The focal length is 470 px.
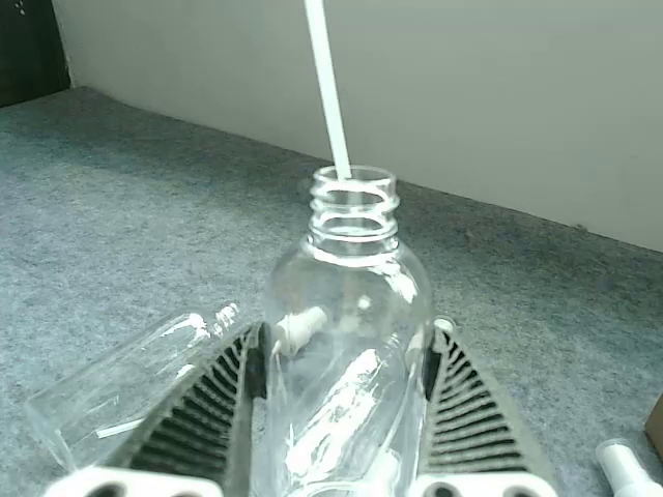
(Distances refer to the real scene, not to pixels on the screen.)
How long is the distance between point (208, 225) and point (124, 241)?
0.066 m

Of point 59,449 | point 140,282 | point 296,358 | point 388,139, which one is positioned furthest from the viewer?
point 388,139

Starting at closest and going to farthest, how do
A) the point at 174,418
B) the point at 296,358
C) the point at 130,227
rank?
1. the point at 174,418
2. the point at 296,358
3. the point at 130,227

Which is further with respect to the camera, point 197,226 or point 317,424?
point 197,226

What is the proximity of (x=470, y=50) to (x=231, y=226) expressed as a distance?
260mm

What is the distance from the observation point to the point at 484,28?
0.400m

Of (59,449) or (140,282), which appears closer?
(59,449)

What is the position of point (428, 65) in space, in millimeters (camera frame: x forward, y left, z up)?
(435, -79, 171)

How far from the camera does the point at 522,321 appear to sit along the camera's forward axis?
1.055 ft

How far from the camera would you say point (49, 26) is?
2.034 feet

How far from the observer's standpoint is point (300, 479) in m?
0.122

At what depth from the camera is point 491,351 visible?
11.68 inches

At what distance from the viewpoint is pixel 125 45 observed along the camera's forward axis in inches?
23.41

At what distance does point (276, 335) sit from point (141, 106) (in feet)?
1.998

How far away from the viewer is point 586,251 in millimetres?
399

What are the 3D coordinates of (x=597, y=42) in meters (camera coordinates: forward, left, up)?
(0.368, -0.199, 0.162)

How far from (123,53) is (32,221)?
317 mm

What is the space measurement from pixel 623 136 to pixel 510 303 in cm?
18.1

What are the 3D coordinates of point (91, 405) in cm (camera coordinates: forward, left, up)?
(24.5, 13.2, -8.2)

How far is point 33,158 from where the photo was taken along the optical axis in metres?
0.480

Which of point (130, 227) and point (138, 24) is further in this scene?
point (138, 24)

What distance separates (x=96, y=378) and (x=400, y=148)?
345 millimetres

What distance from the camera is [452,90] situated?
1.428ft
